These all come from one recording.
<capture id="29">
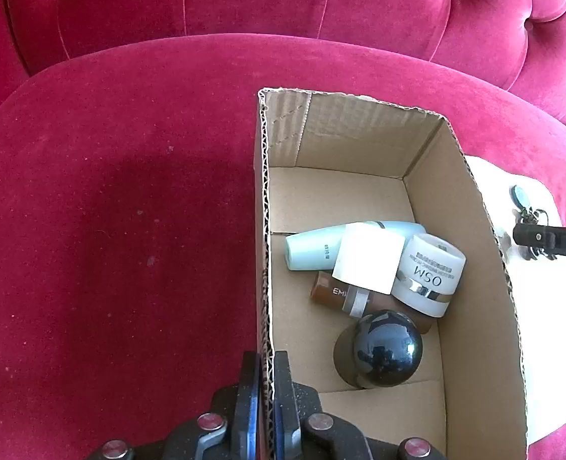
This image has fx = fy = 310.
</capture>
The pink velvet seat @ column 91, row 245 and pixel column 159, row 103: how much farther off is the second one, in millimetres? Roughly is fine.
About 78 millimetres
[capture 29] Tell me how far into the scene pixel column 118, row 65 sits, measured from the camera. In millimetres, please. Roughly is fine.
About 296 millimetres
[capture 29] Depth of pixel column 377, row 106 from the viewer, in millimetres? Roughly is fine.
About 169 millimetres
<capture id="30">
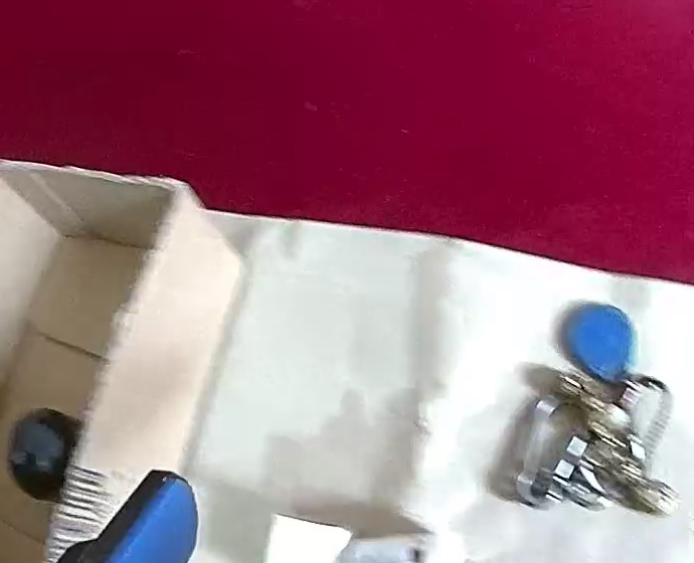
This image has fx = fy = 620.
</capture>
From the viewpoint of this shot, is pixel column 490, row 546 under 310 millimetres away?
Yes
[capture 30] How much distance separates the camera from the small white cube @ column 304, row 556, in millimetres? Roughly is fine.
About 203 millimetres
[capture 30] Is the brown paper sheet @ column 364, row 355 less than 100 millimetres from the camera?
No
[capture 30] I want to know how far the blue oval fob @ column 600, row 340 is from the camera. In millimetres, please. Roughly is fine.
About 229 millimetres
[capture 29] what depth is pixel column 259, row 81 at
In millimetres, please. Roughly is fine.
About 280 millimetres
